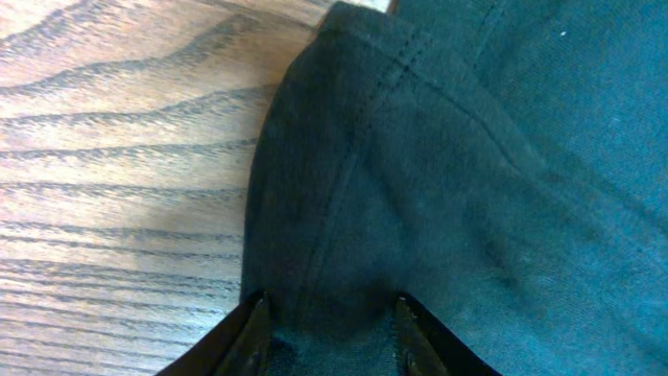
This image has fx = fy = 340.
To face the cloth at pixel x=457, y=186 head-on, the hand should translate 32 mm right and 34 mm up.
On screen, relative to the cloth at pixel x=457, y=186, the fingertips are lower.
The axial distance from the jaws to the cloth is 8 mm.
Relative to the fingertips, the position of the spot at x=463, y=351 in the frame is lower.
